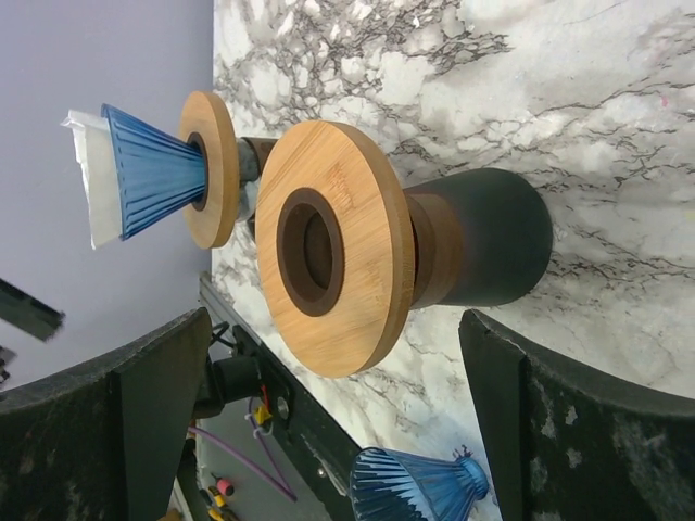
> What's the depth of point x=188, y=147 in this frame? A rough figure will do. Write numbers in words.
Three hundred twenty millimetres.
> What depth does the camera see point x=364, y=437 at? A rough figure will do. Write numbers in words.
Four hundred thirty-nine millimetres.
> Is the separation between point x=447, y=25 and the camera under 600 millimetres? True or false?
True.
